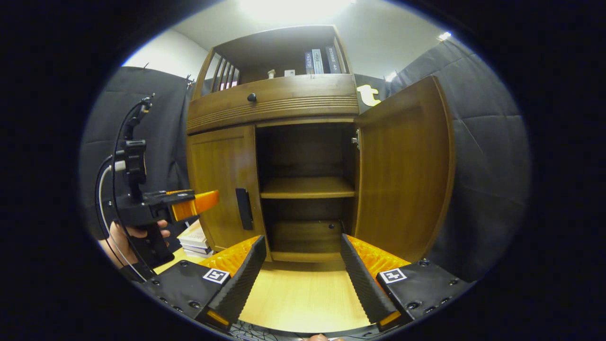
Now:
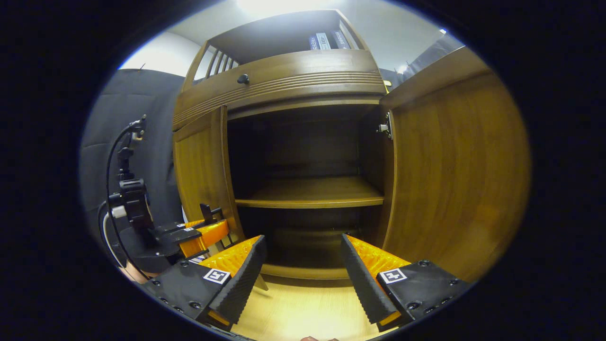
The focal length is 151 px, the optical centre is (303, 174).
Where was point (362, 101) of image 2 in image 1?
[341, 117]
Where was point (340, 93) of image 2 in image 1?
[323, 111]
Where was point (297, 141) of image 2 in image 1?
[287, 147]
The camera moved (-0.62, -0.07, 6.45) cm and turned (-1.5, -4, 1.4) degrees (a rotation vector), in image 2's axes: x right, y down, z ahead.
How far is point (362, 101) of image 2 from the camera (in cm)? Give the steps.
Match in image 1: (341, 117)
Lens distortion: too large to triangulate
Estimated depth ≈ 23.9 cm
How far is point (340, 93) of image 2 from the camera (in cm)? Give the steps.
Match in image 1: (323, 111)
Lens distortion: too large to triangulate
Estimated depth ≈ 23.6 cm
